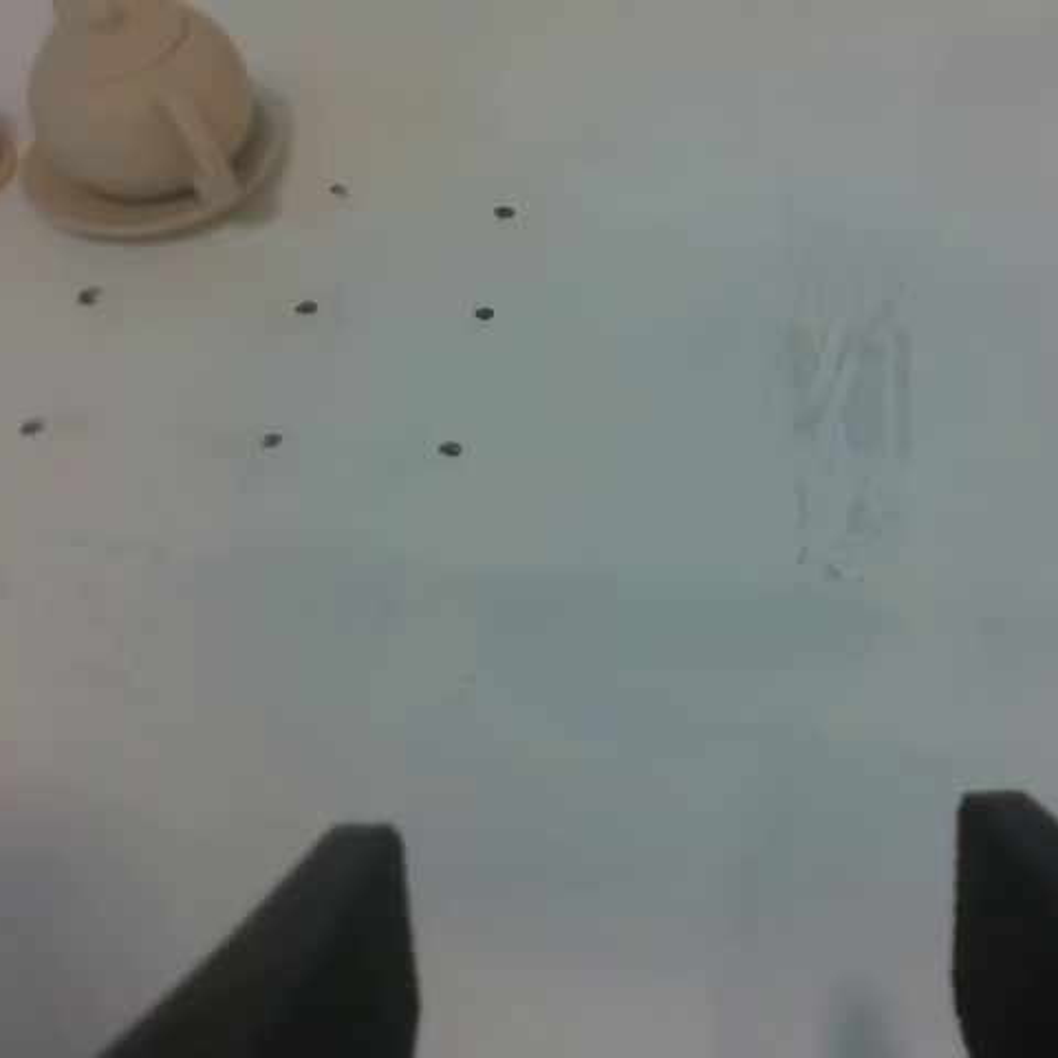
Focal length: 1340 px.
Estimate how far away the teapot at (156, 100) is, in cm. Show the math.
Real span ≈ 8.5 cm
Edge pixels: (29, 91), (253, 107)
Apparent span = √((253 - 29)² + (107 - 91)²) = 225 px
Depth = focal length · real span / apparent span = 1340 · 8.5 / 225 = 50.6 cm
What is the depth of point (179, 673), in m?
0.41
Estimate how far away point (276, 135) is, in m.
0.58
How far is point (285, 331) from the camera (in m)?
0.51
